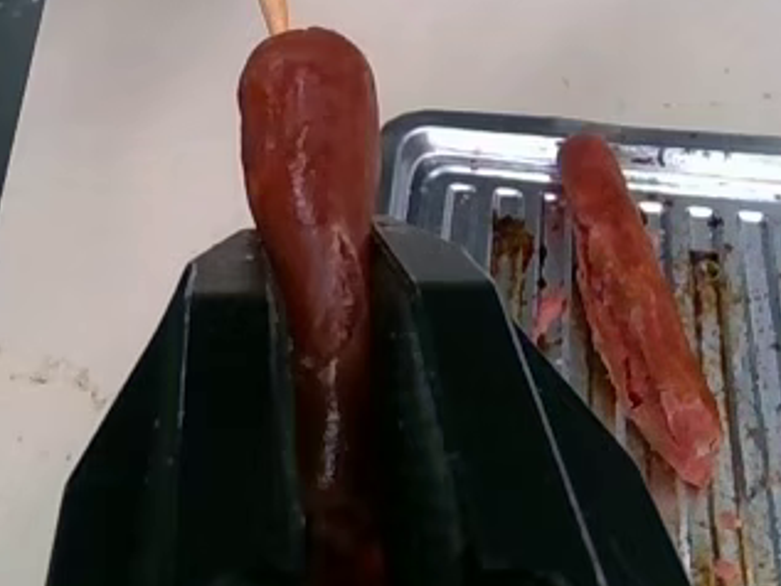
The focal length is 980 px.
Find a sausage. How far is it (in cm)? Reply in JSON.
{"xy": [634, 316], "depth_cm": 22.3}
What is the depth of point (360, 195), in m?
0.09
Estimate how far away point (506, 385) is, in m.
0.07
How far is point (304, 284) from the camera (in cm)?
8.4
